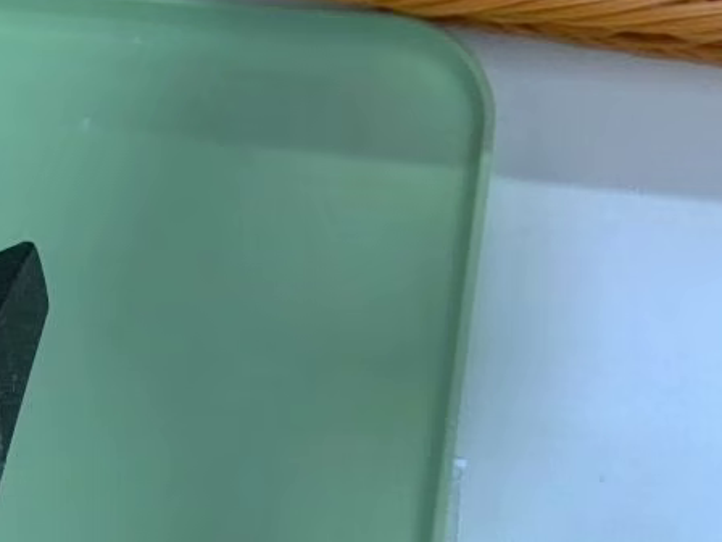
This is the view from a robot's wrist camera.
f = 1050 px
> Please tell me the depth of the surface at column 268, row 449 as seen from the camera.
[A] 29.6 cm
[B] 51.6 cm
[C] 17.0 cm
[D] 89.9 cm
A
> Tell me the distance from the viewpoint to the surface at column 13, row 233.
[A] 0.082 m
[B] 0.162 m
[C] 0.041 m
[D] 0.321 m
D
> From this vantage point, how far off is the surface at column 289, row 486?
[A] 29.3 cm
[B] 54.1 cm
A
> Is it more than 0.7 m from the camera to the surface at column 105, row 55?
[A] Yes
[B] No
B
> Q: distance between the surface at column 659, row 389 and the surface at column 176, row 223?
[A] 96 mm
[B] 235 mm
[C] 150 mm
C
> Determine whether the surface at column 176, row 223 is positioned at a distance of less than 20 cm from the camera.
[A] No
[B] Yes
A
